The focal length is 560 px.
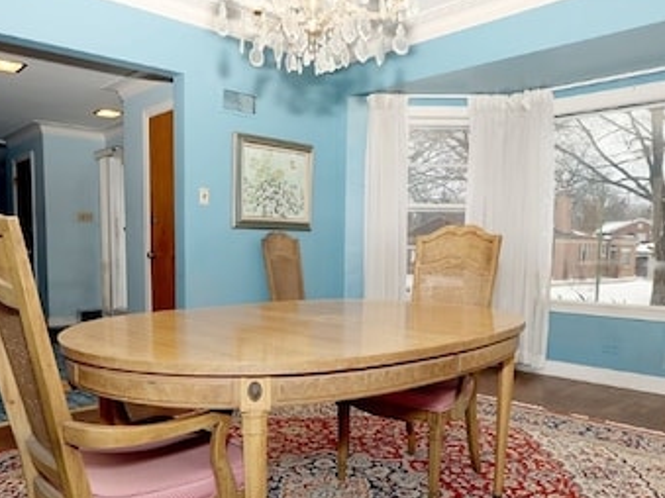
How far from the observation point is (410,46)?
13.8ft

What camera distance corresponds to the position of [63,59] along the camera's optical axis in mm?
4136

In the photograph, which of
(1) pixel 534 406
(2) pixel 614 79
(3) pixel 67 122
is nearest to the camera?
(1) pixel 534 406

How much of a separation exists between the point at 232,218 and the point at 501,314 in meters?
2.27

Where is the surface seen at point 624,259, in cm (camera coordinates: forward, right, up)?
(425, 212, -10)

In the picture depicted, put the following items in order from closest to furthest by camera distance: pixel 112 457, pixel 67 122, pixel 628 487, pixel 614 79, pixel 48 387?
pixel 48 387
pixel 112 457
pixel 628 487
pixel 614 79
pixel 67 122

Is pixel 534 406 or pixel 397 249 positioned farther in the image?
pixel 397 249

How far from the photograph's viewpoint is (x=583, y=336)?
4.33m

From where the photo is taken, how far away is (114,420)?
173 centimetres

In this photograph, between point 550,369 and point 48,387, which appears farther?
point 550,369

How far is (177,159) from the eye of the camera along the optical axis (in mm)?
3850

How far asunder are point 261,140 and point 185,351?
9.86 ft

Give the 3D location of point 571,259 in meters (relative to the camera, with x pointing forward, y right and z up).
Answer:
(4.47, 1.83, -0.10)

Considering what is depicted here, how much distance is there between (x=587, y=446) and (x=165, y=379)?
2304 mm

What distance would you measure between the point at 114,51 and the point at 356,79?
1.89m

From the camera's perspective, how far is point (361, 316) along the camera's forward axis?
2.13 metres

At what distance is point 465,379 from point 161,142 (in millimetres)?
3519

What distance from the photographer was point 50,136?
6704mm

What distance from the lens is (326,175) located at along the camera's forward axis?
4.73 m

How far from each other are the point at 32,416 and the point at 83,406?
2.43 metres

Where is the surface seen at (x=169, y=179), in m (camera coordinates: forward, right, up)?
(4.62, -1.34, 0.55)

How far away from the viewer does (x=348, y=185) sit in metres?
4.84

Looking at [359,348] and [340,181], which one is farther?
[340,181]
